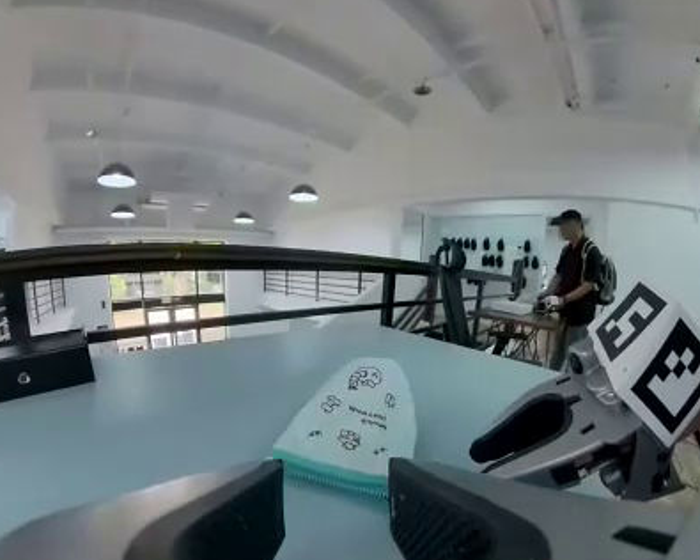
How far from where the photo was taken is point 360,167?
567.2cm

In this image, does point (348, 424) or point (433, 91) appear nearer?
point (348, 424)

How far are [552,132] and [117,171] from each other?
239.96 inches

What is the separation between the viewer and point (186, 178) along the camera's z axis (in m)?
5.508

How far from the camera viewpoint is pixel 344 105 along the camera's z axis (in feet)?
14.775

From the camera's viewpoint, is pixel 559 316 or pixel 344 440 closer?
pixel 344 440

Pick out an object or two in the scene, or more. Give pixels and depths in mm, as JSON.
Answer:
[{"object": "pouch", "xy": [355, 417], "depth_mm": 258}]

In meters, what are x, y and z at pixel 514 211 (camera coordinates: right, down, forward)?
(3.098, -1.384, 4.709)

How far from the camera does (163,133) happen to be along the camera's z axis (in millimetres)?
4216

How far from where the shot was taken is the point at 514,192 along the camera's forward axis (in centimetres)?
375.4

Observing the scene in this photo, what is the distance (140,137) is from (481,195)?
6006mm

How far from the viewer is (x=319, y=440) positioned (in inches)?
9.15

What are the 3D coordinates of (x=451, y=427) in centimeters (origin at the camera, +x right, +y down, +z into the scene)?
(14.3, 20.1, 32.2)

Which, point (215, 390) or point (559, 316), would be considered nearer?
point (215, 390)

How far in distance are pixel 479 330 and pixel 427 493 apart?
8.947ft

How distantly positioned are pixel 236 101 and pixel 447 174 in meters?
3.750

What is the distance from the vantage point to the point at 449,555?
4.9cm

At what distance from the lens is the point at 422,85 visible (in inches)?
107.36
